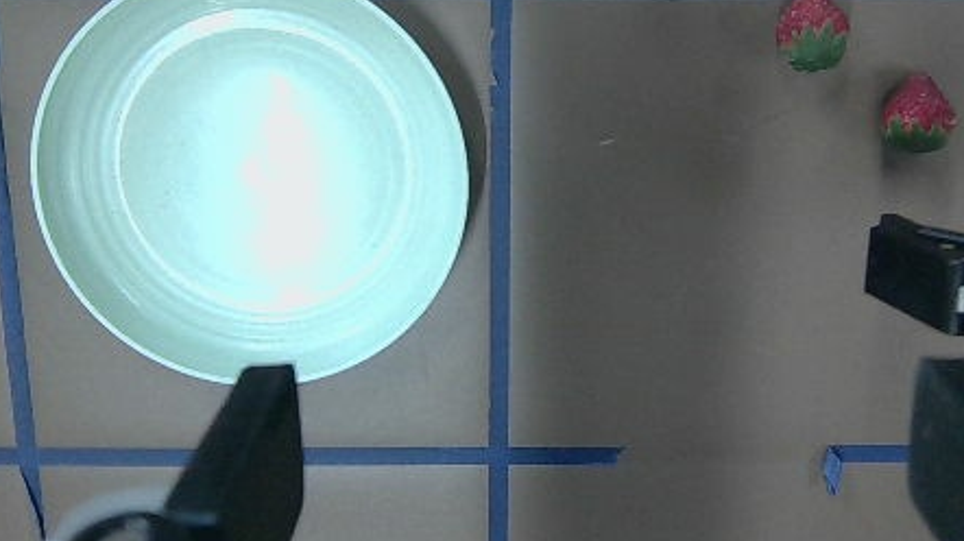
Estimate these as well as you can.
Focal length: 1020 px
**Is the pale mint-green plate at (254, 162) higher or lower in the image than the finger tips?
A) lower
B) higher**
B) higher

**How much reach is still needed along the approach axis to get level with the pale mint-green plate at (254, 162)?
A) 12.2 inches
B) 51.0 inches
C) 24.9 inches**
A) 12.2 inches

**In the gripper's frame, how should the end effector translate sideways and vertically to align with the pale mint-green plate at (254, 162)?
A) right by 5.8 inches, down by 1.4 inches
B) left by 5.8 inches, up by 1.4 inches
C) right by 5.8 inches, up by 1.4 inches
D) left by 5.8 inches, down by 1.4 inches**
D) left by 5.8 inches, down by 1.4 inches

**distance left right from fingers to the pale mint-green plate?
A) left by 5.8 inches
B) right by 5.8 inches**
A) left by 5.8 inches

